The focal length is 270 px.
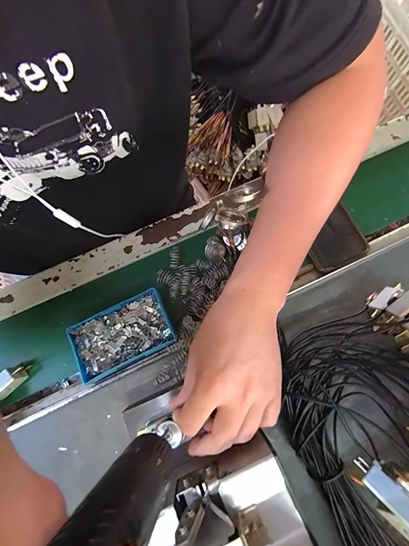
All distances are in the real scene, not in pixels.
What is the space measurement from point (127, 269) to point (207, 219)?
0.481 feet

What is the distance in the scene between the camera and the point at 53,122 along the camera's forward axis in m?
0.199

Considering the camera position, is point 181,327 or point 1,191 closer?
point 1,191

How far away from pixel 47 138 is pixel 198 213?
0.657 feet

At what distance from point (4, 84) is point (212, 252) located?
0.798 ft

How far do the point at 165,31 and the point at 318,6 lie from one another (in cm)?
10.2

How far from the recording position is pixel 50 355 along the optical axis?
1.096 ft

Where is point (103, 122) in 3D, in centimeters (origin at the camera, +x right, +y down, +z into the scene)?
(-8.4, -12.6, 22.2)

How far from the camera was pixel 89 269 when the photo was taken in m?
0.352

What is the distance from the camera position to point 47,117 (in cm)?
19.5

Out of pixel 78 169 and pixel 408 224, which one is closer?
pixel 78 169

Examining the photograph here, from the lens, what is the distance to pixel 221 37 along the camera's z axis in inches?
7.37

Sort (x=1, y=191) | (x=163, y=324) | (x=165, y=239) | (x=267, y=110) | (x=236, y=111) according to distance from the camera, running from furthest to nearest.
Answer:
1. (x=236, y=111)
2. (x=267, y=110)
3. (x=165, y=239)
4. (x=163, y=324)
5. (x=1, y=191)

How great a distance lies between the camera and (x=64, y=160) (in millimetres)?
233

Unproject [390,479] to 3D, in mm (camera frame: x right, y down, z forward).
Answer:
(141, 157, 202)

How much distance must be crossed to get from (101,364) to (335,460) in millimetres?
266

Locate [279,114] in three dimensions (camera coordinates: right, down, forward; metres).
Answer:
(0.166, -0.352, 0.589)

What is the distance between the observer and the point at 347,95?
21.3 centimetres

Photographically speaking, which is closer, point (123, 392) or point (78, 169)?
point (78, 169)

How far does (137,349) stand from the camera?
1.044 ft

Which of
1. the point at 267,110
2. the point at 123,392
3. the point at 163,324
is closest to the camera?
the point at 123,392

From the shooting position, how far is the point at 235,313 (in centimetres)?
22.6

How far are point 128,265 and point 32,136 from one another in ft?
0.598
